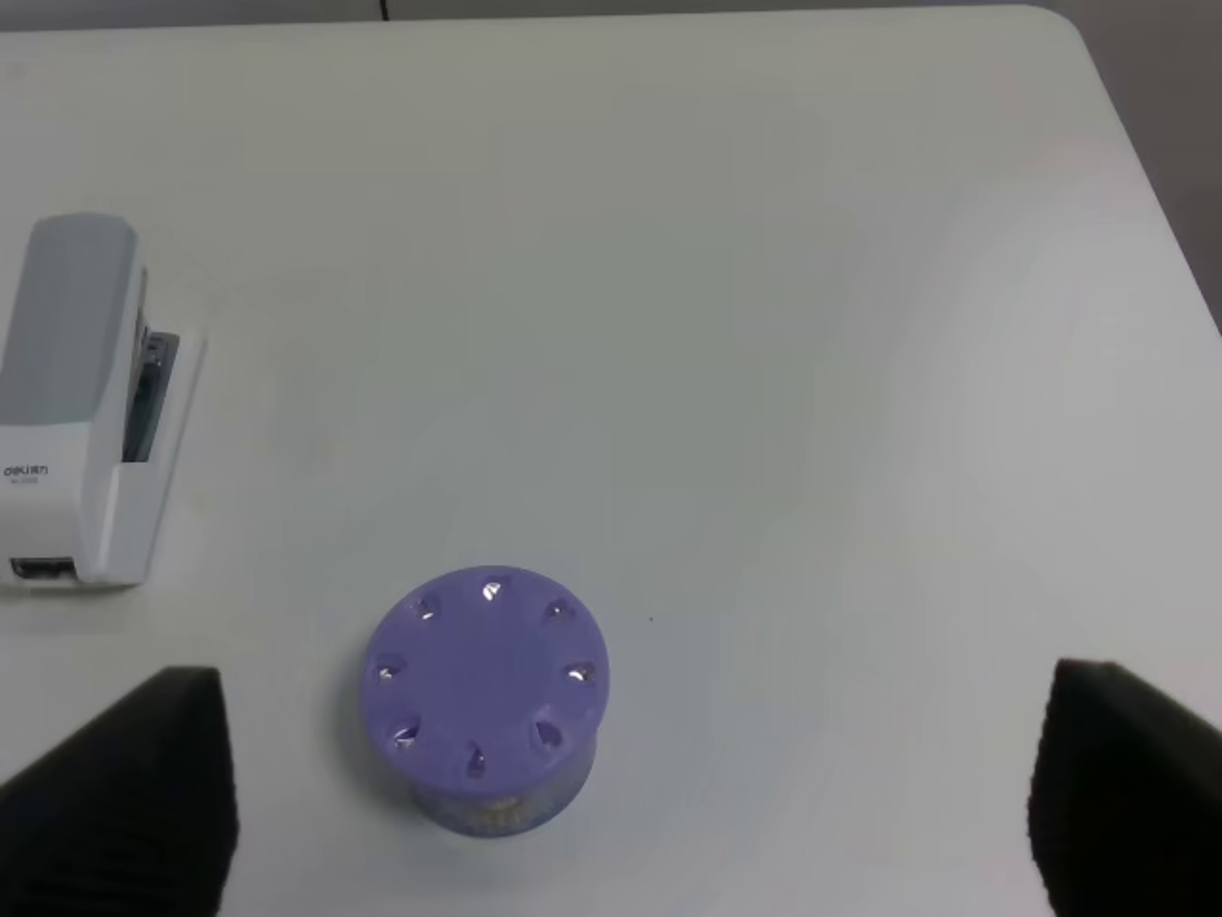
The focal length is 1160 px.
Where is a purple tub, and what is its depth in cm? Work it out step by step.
Position in the image: (487, 696)
Endpoints: (450, 827), (513, 567)
Size in the image = √((513 - 450)² + (827 - 567)²) = 268 px
Real size ≈ 8.3 cm
Distance = focal length × real size / size in the image = 1160 × 8.3 / 268 = 35.9 cm
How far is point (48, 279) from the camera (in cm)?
42.6
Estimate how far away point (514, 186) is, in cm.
57.2
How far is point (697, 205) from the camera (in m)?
0.57
